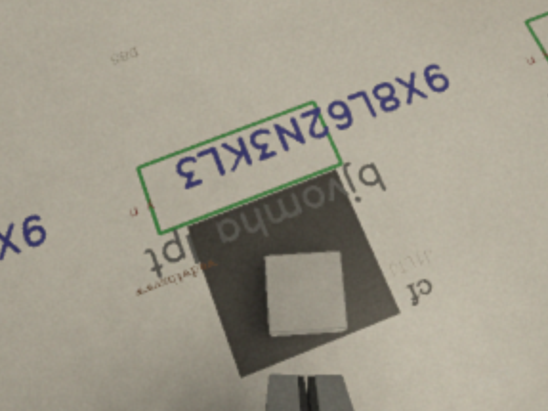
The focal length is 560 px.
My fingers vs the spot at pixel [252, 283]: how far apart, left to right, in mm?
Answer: 17 millimeters to the left
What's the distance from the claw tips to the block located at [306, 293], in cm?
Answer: 5.7 centimeters
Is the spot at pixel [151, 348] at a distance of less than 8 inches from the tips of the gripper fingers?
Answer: yes
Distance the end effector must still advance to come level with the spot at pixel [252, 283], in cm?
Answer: 8.5 centimeters
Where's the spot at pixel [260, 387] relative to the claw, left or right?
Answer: left
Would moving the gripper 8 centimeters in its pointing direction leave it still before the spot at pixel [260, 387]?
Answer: no
